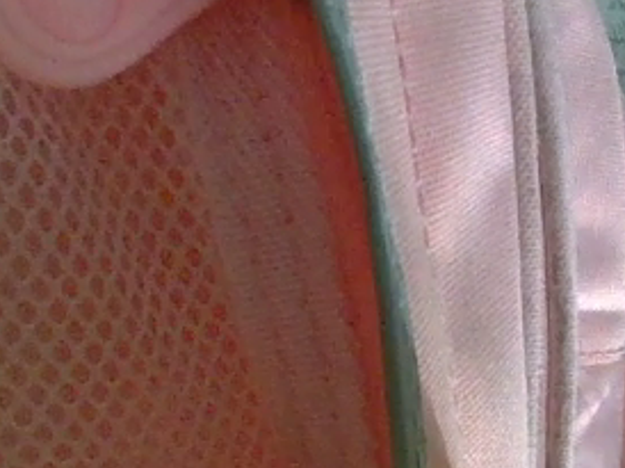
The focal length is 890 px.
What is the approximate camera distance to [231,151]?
99 millimetres

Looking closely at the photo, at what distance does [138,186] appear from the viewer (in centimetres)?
10.0

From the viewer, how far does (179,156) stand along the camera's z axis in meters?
0.100

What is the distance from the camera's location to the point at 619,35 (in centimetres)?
33.1

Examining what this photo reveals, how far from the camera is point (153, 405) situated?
0.332 ft

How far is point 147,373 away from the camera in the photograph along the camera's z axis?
101mm

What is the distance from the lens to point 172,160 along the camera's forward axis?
10.0cm

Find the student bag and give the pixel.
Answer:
(464, 236)

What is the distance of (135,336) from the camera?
10.1cm
